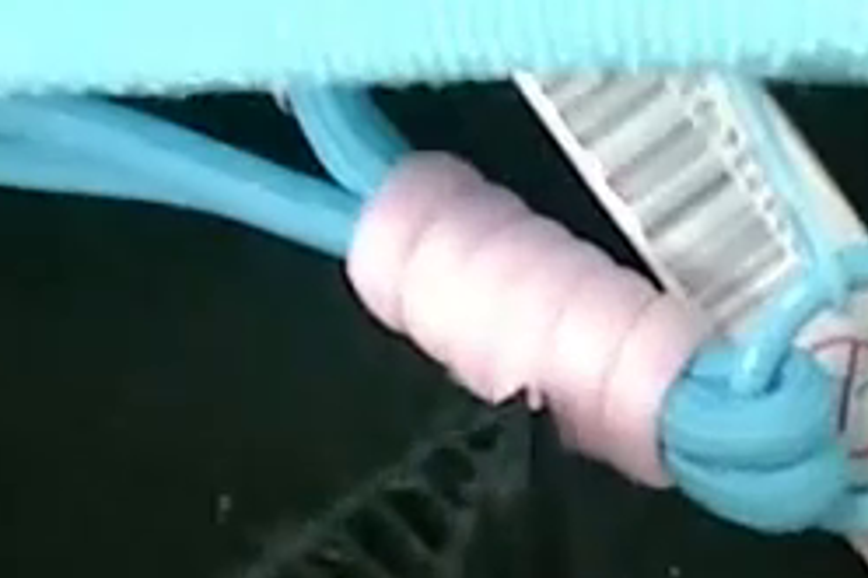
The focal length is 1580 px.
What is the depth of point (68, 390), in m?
0.154
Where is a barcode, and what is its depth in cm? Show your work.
Location: (663, 148)
Opposite edges: (618, 216), (739, 127)
Apparent size = √((739 - 618)² + (216 - 127)²) = 150 px
Actual size ≈ 1.2 cm
Distance from the camera = focal length × actual size / apparent size = 1580 × 1.2 / 150 = 12.6 cm
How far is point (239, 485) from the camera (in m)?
0.152
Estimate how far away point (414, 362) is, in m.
0.148
